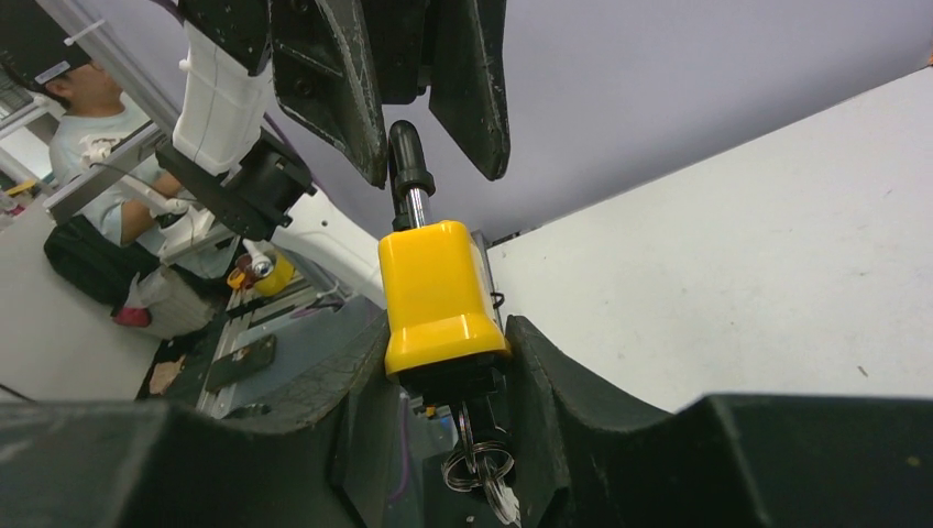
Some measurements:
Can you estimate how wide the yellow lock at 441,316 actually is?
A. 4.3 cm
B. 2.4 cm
B.
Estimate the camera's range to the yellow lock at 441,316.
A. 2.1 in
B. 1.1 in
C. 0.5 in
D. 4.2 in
D.
